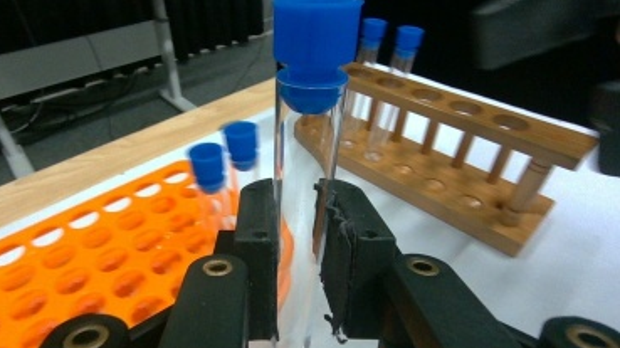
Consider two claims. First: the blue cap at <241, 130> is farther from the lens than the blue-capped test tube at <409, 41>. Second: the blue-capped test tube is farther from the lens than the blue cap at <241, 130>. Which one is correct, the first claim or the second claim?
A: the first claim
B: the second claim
B

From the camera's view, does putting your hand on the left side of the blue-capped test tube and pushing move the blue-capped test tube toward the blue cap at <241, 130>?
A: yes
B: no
B

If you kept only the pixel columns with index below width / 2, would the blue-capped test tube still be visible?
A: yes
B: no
B

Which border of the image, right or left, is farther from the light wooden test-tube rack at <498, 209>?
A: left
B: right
A

